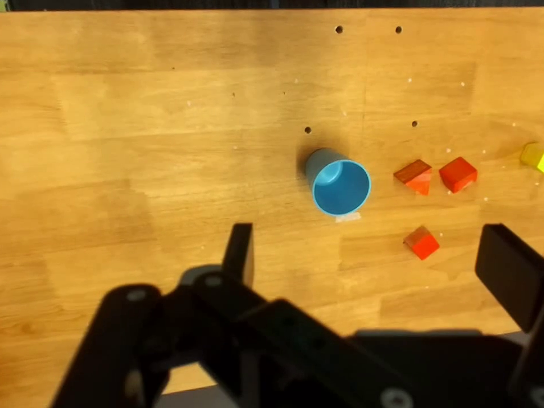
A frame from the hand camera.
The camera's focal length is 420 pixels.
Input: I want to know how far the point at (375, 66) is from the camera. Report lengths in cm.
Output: 55.9 centimetres
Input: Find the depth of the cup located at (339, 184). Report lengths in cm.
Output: 59.6 centimetres
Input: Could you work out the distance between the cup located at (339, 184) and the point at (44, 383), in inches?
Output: 21.9 inches
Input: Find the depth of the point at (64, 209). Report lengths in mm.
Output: 575 millimetres
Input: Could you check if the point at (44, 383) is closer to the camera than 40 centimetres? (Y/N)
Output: N
